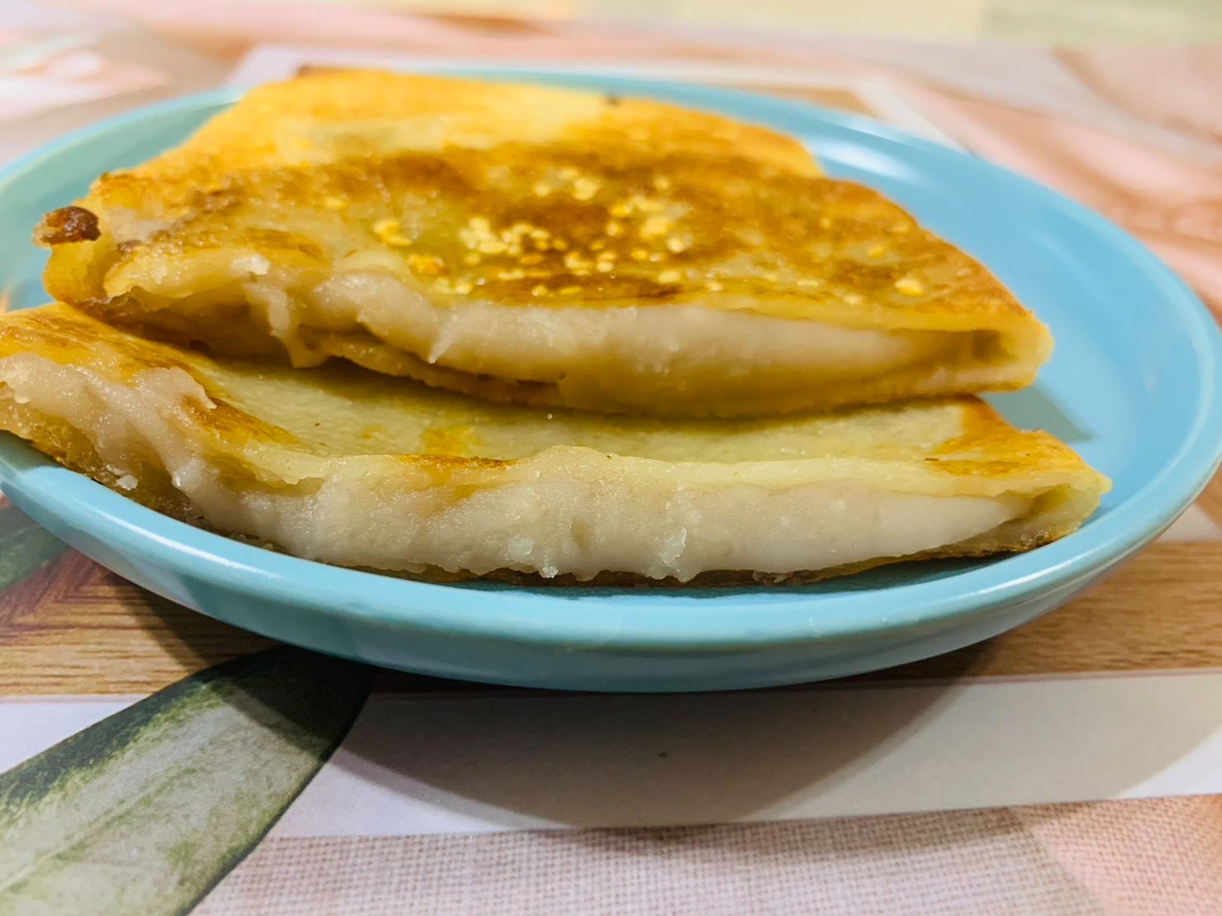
[INFO] closer to viewer the spot at pixel (305,372) vs the spot at pixel (743,521): the spot at pixel (743,521)
[INFO] the golden browned crust at (510,219) depth from viewpoint: 188 mm
[INFO] the spot at pixel (1093,706) depth: 160 mm
[INFO] depth of the spot at pixel (578,309): 169 mm
[INFO] the spot at pixel (578,309) ↔ the golden browned crust at (510,219) distance: 27 mm
[INFO] Euclidean distance the spot at pixel (305,372) to the spot at pixel (743,521): 64 mm
